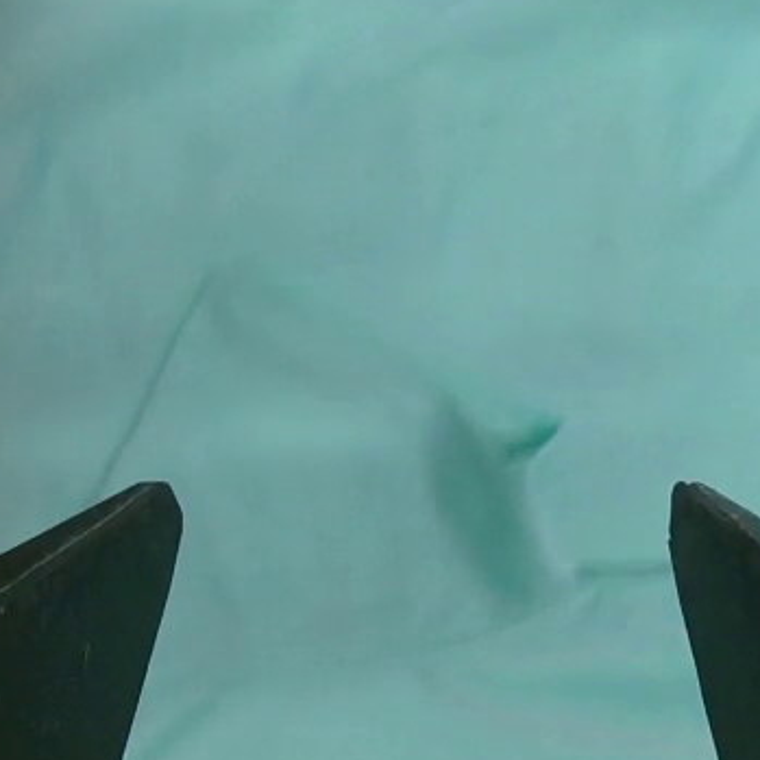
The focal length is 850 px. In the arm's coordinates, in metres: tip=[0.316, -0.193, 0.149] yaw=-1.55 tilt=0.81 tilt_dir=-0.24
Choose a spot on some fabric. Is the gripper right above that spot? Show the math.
Fabric: pixel (401, 251)
Where the gripper would land: (326, 407)
Error right in the picture ≈ 0.024 m
Error up in the picture ≈ 0.052 m
Picture right, in the arm's axes = (cos(yaw), sin(yaw)) = (cos(-1.55), sin(-1.55)) = (0.021, -1.000)
Picture up, in the arm's axes = (-sin(yaw), cos(yaw)) = (1.000, 0.021)
Move = error right · picture right + error up · picture up = 0.024 · (0.021, -1.000) + 0.052 · (1.000, 0.021) = (0.053, -0.023) m
Goal = tip + move = (0.316, -0.193) + (0.053, -0.023) = (0.369, -0.216) m
Distance to move = √(0.053² + (-0.023)²) = 0.058 m
Lined up (within 0.02 m)? 0.058 ≥ 0.02, so no
